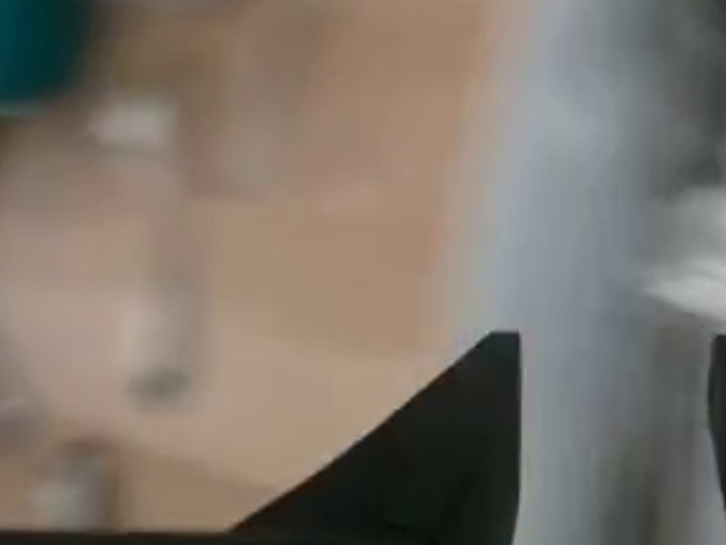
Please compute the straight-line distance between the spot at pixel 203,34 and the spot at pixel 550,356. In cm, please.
About 33.8 centimetres.

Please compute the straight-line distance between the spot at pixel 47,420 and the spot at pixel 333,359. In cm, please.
About 22.0 centimetres.

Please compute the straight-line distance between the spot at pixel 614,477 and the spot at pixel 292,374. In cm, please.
About 15.3 centimetres.

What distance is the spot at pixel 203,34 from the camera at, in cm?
About 45.6 centimetres.

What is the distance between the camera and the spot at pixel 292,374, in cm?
About 30.6 centimetres.

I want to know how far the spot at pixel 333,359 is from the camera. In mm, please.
About 290 millimetres.

